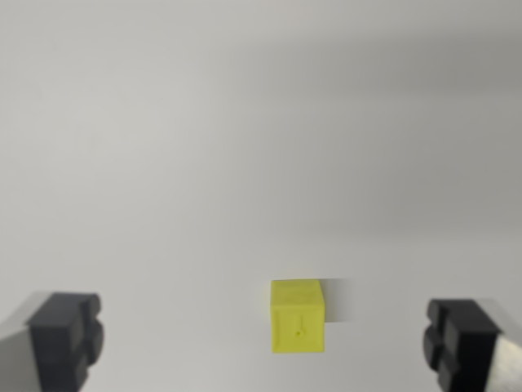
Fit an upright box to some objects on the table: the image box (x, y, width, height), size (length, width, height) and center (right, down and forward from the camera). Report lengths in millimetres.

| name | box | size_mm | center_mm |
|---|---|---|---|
| yellow block | [271, 279, 54, 74] | [61, 52, 53] | [38, 124, 437] |

